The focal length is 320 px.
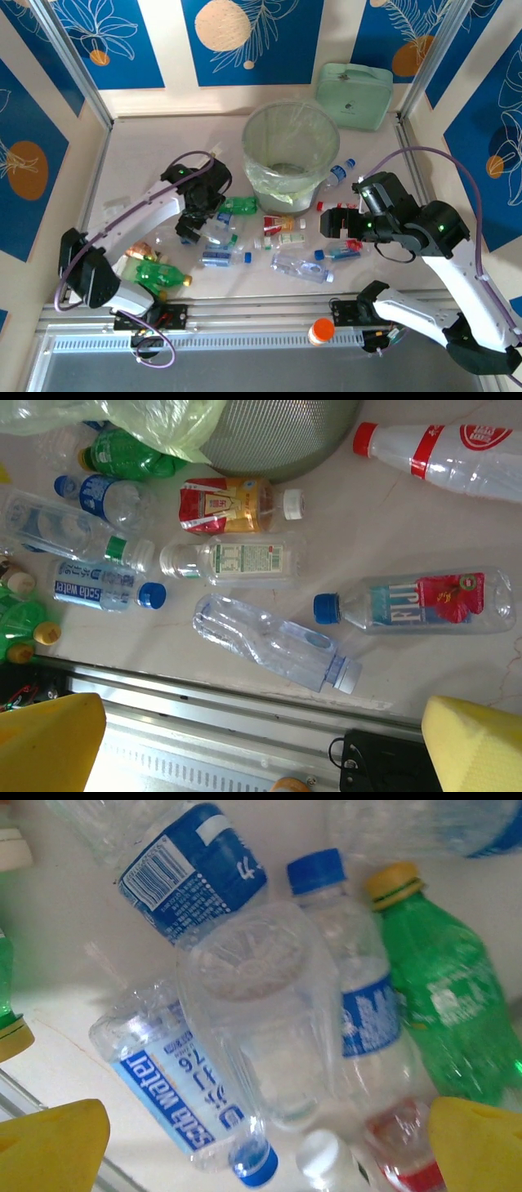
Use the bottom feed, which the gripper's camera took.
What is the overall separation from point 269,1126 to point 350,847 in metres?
0.215

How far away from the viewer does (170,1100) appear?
0.590 ft

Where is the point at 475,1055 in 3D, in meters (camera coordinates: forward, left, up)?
(0.195, -0.132, -0.037)

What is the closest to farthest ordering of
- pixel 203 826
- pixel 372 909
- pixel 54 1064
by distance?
pixel 203 826, pixel 372 909, pixel 54 1064

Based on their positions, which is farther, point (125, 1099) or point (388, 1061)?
point (125, 1099)

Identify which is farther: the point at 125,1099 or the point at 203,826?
the point at 125,1099

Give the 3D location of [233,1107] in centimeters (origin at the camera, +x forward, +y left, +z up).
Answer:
(19.0, 1.6, -6.6)

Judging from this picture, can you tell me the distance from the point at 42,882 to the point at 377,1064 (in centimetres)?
22.7

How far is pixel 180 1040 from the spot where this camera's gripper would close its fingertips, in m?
0.090

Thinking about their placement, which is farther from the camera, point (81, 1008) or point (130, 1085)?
point (81, 1008)

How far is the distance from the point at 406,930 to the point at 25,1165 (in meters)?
0.197

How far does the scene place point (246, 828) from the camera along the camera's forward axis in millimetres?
189

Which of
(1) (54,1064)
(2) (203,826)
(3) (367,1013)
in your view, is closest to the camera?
(2) (203,826)

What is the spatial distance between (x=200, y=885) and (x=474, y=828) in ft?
0.462

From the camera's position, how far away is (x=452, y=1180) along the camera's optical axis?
82 mm

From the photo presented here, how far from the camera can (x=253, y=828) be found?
0.190m

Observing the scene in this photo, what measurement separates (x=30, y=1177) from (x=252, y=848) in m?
0.185

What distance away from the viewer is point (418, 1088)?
266mm

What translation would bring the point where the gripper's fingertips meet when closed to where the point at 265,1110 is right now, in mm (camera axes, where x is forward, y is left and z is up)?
(85, -1, -29)

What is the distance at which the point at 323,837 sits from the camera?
0.197 metres

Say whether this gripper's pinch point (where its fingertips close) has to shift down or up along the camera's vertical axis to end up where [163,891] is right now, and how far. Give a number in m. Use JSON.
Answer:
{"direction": "up", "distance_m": 0.081}

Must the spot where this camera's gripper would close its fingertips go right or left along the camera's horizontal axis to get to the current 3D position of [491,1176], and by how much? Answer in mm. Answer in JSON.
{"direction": "right", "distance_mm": 48}

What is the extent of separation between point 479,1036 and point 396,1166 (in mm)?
111

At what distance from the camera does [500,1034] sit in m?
0.192

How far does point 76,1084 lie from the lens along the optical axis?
0.233 metres

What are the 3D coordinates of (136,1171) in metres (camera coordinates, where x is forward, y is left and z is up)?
(0.266, 0.104, -0.147)

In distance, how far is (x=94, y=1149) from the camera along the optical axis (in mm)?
88
